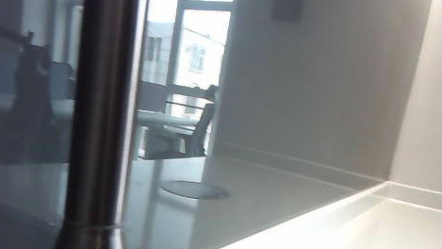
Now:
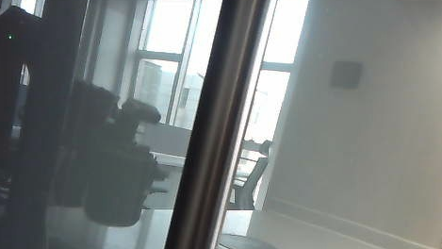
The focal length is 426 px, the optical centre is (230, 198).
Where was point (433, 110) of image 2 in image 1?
[372, 38]
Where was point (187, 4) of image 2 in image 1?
out of view
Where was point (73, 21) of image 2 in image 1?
out of view
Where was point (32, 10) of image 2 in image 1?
out of view
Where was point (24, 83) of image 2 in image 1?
out of view
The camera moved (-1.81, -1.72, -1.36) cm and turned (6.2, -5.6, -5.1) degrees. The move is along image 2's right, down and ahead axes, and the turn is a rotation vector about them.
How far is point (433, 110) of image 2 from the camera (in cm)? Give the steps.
Match in image 1: (372, 38)
Lens distortion: small
With the camera's turn undone = (372, 38) rotated by (-6.2, 5.6, 5.1) degrees = (426, 99)
Parallax in y = 99 - 110 = -11 px
Pixels from centre = 99 - 198 = -99 px
Depth = (focal length × move down - pixels from centre × move ahead) / parallax = (426 × (-1.72) - (-99) × (-1.36)) / (-11) = (-732.72 - 134.64) / (-11) = -867.36 / (-11) = 78.9 cm
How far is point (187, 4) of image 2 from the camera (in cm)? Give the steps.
Match in image 1: out of view, so can't triangulate
Depth ≈ 26.5 cm
